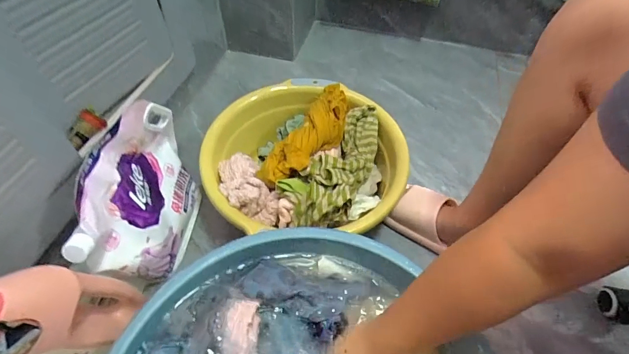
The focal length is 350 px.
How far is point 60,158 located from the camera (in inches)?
21.55

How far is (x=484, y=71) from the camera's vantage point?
1.043 m

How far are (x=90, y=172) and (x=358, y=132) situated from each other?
1.424 feet

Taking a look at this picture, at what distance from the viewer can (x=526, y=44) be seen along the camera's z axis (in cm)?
110.9

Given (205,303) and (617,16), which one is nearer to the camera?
(617,16)

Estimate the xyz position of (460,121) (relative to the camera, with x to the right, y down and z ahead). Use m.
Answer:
(0.359, -0.137, 0.852)

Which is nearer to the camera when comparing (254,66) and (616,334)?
(616,334)

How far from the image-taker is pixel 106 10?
28.35 inches

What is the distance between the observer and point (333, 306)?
48.0 cm

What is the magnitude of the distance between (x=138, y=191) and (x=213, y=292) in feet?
0.683

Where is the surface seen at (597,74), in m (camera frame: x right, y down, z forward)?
(0.270, -0.097, 0.331)

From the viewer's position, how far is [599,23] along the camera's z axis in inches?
12.61

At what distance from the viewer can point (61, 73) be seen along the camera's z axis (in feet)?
2.716

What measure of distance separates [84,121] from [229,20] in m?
0.557

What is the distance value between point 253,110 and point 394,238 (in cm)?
39.9

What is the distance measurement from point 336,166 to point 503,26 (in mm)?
873

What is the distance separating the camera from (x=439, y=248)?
662 millimetres

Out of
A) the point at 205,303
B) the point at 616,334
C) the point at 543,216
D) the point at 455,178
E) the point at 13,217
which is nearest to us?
the point at 543,216

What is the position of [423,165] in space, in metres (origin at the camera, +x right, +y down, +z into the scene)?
(0.248, -0.026, 0.792)

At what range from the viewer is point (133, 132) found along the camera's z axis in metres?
0.530

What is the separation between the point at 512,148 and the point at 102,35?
84.5 centimetres

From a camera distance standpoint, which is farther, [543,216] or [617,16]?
[617,16]

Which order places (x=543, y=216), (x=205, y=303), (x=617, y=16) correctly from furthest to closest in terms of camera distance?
1. (x=205, y=303)
2. (x=617, y=16)
3. (x=543, y=216)
